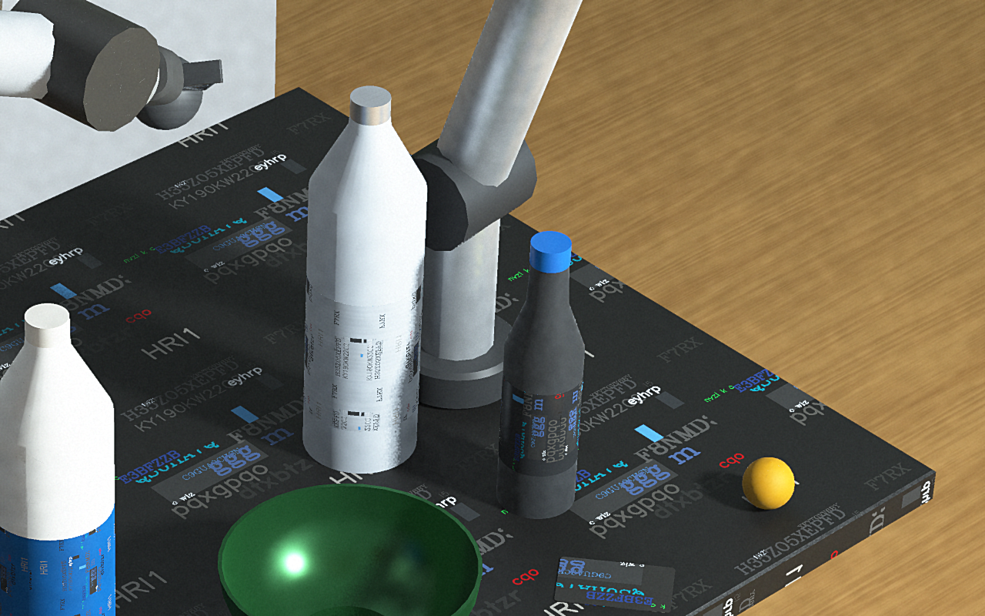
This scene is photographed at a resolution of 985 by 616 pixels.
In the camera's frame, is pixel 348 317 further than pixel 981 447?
No

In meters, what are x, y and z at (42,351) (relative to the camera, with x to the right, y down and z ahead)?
(-0.302, 0.029, 2.800)

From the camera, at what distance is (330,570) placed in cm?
306.4

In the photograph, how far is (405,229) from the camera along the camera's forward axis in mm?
3079

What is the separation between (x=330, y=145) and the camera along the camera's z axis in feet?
11.74

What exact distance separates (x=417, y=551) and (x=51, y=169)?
1.80 meters

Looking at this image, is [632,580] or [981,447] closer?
[632,580]

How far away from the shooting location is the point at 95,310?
335.6 cm

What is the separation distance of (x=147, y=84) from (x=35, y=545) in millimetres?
325

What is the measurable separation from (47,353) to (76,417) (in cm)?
4.9

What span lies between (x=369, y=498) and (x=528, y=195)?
29.9 cm

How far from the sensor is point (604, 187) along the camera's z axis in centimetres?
498.6

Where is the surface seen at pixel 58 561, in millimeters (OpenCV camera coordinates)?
(-298, 174, 2866)

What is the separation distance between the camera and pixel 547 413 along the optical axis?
122.00 inches

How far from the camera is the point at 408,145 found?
5044mm

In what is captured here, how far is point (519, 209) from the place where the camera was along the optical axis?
4.94 m

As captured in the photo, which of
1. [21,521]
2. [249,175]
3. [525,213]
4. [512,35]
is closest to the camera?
[21,521]

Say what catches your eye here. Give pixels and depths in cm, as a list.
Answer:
- bottle (364, 295): 309.9 cm
